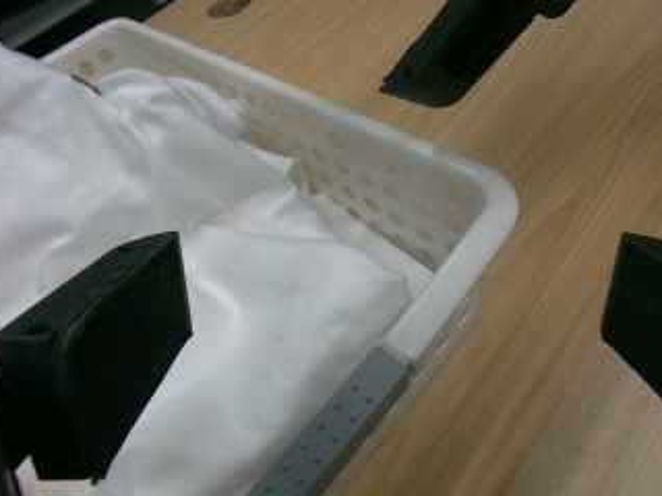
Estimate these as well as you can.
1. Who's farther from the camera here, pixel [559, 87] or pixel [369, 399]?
Pixel [559, 87].
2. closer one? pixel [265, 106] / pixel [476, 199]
Pixel [476, 199].
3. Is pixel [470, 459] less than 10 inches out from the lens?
Yes.
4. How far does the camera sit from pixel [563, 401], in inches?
Approx. 6.8 inches.
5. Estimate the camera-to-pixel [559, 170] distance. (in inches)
Approx. 9.3 inches.
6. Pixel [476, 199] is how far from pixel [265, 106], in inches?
Approx. 4.6 inches.
